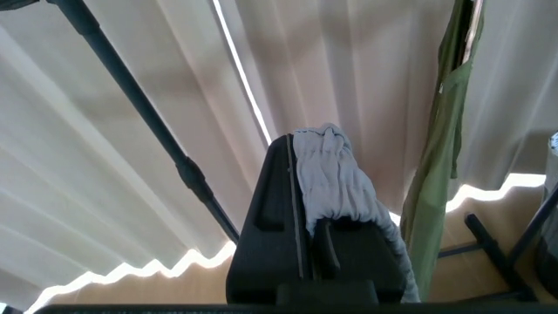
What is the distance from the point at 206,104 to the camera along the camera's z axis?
747 millimetres

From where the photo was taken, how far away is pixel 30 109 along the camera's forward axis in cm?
68.2

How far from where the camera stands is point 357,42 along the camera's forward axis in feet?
2.170

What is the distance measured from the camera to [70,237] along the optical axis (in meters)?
1.057

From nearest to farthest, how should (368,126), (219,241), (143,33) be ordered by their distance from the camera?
(143,33), (368,126), (219,241)

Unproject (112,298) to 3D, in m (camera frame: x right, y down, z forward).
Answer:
(-0.723, 0.621, 1.224)

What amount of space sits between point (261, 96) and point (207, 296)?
2.778 ft

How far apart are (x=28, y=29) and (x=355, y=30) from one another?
68.4cm

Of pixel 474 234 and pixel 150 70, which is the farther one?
pixel 474 234

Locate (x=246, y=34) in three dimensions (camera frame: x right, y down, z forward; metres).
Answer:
(-0.068, -0.276, 0.630)

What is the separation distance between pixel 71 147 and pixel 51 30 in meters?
0.337

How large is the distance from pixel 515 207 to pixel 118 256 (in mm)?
1574

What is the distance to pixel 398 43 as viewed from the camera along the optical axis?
0.666 meters

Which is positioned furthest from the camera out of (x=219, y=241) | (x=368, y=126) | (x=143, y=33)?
(x=219, y=241)

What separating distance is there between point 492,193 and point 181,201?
45.68 inches

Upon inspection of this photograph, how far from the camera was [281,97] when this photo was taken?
76.2 cm

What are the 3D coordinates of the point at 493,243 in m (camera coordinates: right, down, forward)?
(0.739, 0.294, 0.949)

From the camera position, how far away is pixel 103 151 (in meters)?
0.807

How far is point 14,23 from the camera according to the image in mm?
546

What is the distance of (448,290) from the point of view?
0.914 meters

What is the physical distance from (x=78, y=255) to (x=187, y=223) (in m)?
0.501

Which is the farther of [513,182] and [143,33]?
[513,182]

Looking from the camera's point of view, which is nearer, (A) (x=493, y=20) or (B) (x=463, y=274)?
(A) (x=493, y=20)
